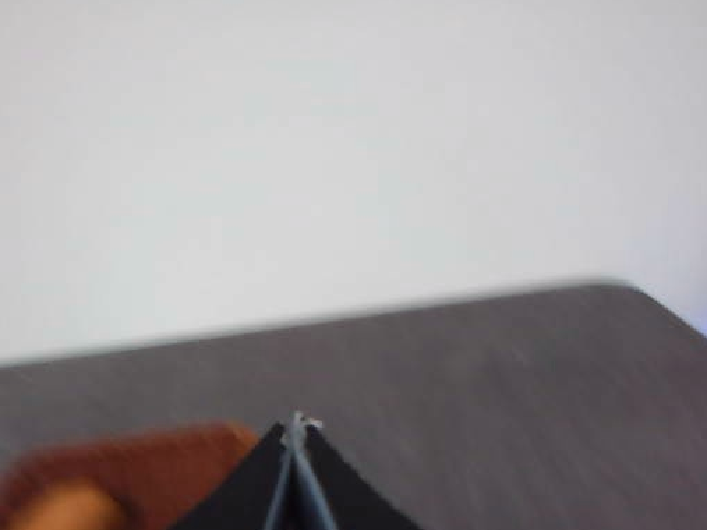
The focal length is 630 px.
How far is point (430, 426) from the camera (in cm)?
55.7
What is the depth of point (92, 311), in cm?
74.7
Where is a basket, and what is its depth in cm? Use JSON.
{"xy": [142, 462], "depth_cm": 48.5}
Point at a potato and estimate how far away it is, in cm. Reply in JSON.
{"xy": [59, 519], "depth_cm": 40.9}
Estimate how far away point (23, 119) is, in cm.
63.3
